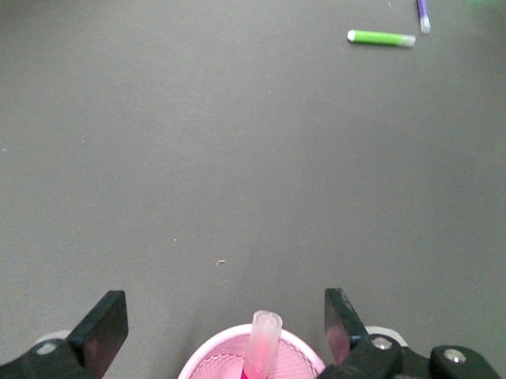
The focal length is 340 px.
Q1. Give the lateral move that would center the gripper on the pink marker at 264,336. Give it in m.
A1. right: 0.019 m

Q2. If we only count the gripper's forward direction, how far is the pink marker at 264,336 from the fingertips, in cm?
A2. 2.0 cm

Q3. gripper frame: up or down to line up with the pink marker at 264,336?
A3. down

